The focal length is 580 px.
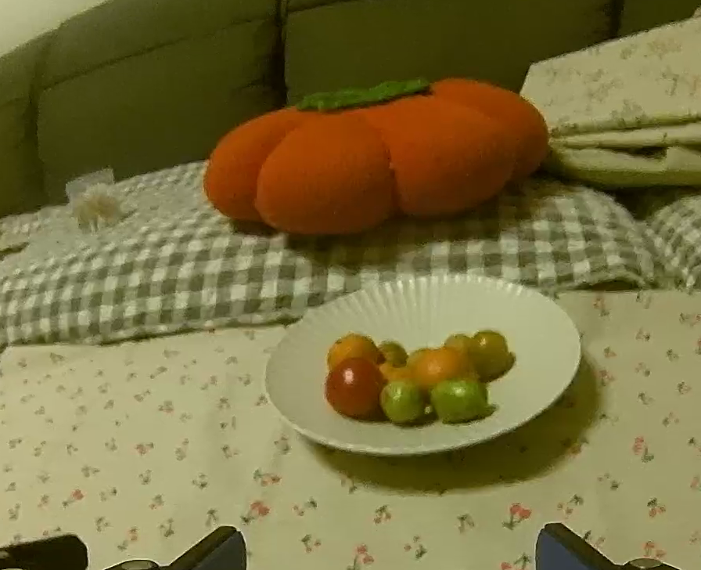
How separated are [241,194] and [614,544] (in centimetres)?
44.2

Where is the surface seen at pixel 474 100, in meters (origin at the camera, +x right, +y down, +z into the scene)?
(0.119, -0.188, 0.558)

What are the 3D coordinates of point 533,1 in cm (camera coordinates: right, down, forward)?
(28.9, -48.8, 86.6)

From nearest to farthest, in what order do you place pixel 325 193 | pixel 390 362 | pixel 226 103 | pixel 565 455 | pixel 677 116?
pixel 565 455 < pixel 390 362 < pixel 325 193 < pixel 677 116 < pixel 226 103

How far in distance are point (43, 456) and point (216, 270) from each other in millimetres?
240

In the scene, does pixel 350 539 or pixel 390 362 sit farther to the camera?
pixel 390 362

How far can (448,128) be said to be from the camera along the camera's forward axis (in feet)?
1.672

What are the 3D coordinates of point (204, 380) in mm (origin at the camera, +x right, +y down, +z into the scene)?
(-122, 76, 471)

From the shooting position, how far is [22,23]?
1253 mm

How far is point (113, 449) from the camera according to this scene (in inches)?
16.36

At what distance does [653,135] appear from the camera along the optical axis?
1.869ft

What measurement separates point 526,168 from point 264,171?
254mm

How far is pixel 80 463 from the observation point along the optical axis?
40.7cm

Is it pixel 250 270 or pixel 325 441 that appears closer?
pixel 325 441

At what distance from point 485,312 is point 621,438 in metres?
0.149

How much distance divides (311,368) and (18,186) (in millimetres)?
1078

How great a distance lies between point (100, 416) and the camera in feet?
1.518

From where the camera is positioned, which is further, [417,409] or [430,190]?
[430,190]

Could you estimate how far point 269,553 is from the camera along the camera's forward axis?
29.7 centimetres

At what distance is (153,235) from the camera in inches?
25.08

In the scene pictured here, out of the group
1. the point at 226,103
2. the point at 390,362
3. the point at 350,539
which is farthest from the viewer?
the point at 226,103

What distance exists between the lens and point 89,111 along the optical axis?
43.79 inches

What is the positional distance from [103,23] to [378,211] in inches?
39.00
